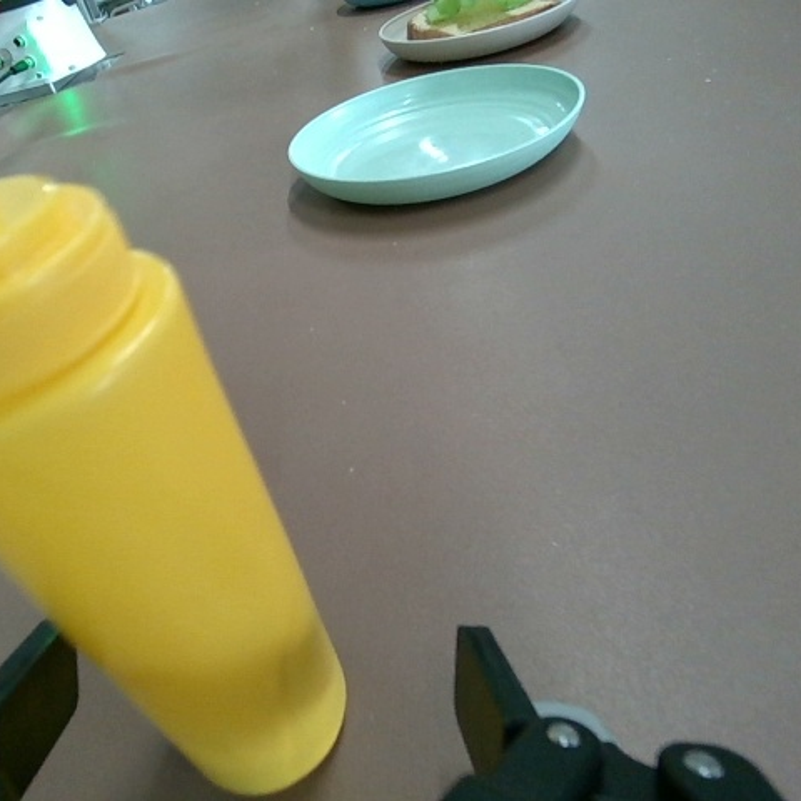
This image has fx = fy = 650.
[request] how far left right up down to get on the yellow bottle at column 110, row 501
[reply] Left by 18mm / up by 54mm.
[request] Looking down the gripper's axis, how far ahead of the tips is the mint plate at column 444, row 134?
[reply] About 327mm.
[request] How much do the fingers need to go left or right to get in line with the mint plate at column 444, row 134?
[reply] Right by 108mm.
[request] What's the depth to the yellow bottle at column 110, row 501?
[reply] About 91mm.
